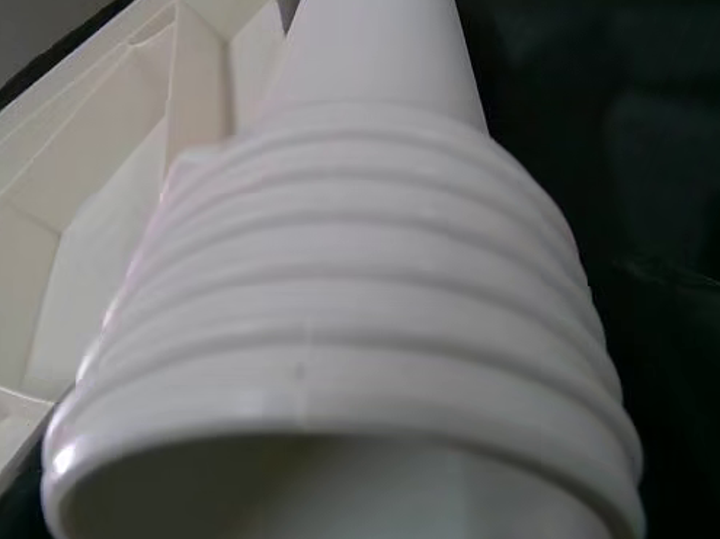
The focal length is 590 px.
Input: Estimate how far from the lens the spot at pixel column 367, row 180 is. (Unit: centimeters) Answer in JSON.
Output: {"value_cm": 6.5}
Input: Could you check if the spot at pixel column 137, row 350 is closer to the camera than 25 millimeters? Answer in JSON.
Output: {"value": false}
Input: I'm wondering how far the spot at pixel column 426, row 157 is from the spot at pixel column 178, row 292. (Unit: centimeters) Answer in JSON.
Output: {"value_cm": 3.2}
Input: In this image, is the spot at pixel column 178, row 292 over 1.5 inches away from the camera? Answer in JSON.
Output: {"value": true}
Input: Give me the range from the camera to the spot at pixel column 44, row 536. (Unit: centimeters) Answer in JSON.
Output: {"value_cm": 6.1}
